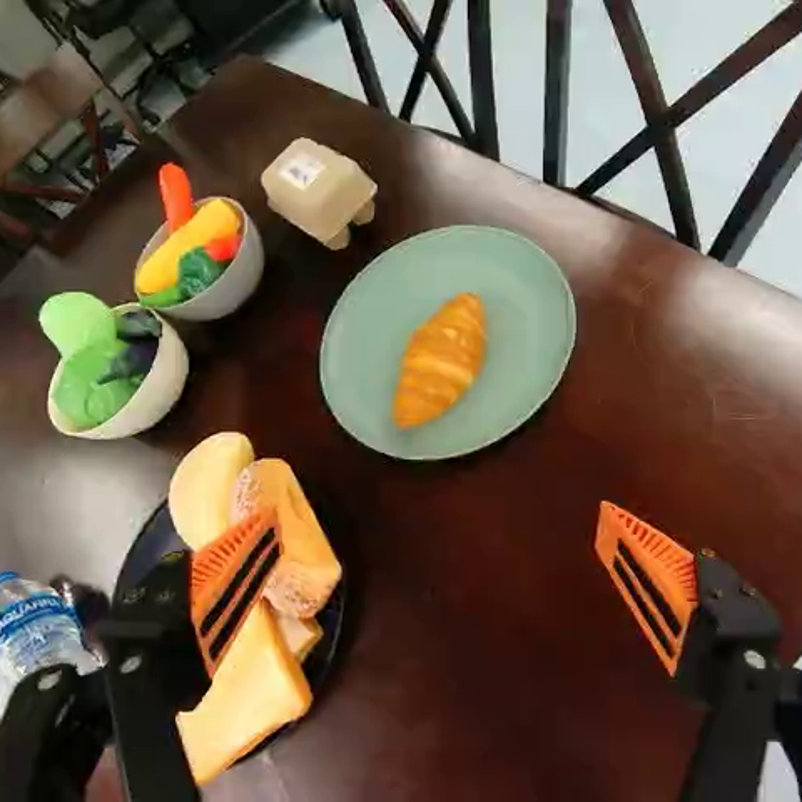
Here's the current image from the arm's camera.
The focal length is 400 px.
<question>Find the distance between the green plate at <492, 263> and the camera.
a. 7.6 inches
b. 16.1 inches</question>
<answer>b</answer>
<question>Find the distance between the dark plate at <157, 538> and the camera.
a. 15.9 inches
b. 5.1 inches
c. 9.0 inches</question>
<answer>a</answer>
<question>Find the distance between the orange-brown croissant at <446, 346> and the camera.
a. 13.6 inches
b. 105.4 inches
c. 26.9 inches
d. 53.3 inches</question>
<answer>a</answer>
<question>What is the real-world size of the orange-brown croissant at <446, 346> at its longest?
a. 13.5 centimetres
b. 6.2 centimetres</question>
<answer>a</answer>
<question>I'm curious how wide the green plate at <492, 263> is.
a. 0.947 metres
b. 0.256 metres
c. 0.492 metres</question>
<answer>b</answer>
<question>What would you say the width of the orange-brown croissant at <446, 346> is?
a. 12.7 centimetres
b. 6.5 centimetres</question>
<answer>b</answer>
